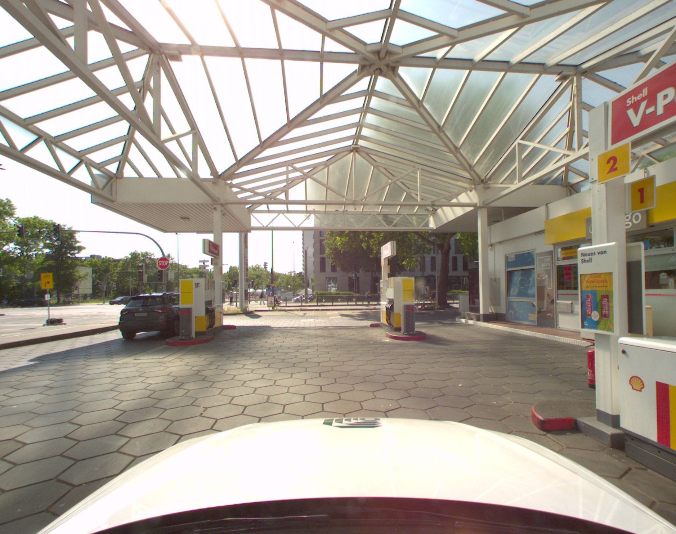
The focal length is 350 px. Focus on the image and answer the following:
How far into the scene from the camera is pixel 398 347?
8759 mm

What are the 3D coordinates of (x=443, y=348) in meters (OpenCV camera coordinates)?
(2.62, 1.99, 8.50)

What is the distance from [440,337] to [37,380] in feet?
31.3

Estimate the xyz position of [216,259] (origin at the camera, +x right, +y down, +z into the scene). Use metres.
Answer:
(-4.77, -0.26, 13.86)

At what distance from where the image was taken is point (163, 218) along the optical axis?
16.4m

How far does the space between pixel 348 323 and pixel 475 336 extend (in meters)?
6.84

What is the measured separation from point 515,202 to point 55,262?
7509 centimetres

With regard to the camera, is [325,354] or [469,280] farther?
[469,280]

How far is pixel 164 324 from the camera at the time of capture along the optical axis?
37.2 feet

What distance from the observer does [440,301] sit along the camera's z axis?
30.9m

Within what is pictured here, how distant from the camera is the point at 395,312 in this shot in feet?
38.5

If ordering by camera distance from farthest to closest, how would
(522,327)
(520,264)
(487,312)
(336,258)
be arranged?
(336,258)
(487,312)
(520,264)
(522,327)

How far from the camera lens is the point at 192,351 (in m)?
8.58

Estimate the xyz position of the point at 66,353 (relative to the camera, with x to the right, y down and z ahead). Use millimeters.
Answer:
(-7026, 2224, 9124)

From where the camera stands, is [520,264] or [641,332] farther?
[520,264]

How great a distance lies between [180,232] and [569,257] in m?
18.7

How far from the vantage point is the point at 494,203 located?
14695 millimetres

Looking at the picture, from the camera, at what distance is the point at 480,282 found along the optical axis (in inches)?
583

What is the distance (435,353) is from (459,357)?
2.10 feet

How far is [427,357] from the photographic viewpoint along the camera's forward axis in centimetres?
742

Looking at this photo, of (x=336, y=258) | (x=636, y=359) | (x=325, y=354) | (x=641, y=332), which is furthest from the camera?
(x=336, y=258)

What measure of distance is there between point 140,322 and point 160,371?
5.54 metres
